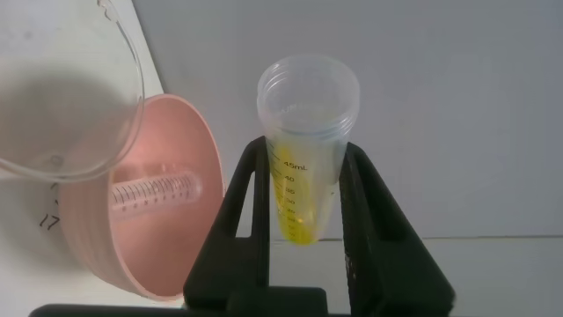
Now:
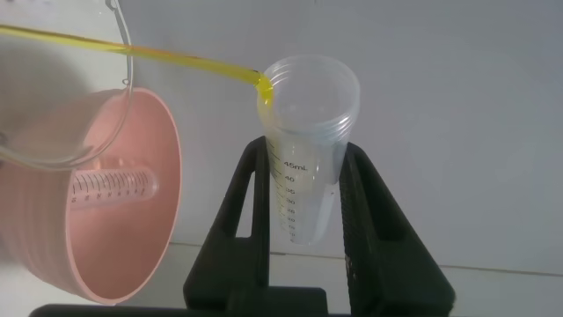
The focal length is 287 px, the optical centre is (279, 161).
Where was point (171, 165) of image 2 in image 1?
[210, 166]
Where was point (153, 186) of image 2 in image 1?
[197, 187]
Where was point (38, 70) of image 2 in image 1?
[80, 95]
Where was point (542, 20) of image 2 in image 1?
out of view
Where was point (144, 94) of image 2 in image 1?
[172, 100]
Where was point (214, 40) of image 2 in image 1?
[234, 35]
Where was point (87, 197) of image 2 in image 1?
[135, 205]
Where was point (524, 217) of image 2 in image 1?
out of view
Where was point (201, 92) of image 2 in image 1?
[231, 90]
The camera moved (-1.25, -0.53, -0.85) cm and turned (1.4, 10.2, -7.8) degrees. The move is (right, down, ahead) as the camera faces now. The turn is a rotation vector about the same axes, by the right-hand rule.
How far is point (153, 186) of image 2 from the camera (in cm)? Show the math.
In image 1: (197, 187)
Lens distortion: small
Corrected for the turn = (197, 187) rotated by (-1.4, -10.2, 7.8) degrees = (134, 180)
Disparity in x = 134 - 153 = -19 px
Pixels from centre = 134 - 279 = -145 px
Depth = (focal length · move right - pixels from centre · move ahead) / disparity = (287 · (-1.25) - (-145) · (-0.85)) / (-19) = (-358.75 - 123.25) / (-19) = -482 / (-19) = 25.4 cm
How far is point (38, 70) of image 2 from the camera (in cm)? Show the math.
In image 1: (80, 95)
Lens distortion: small
Corrected for the turn = (80, 95) rotated by (-1.4, -10.2, 7.8) degrees = (8, 59)
Disparity in x = 8 - 38 = -30 px
Pixels from centre = 8 - 279 = -271 px
Depth = (focal length · move right - pixels from centre · move ahead) / disparity = (287 · (-1.25) - (-271) · (-0.85)) / (-30) = (-358.75 - 230.35) / (-30) = -589.1 / (-30) = 19.6 cm
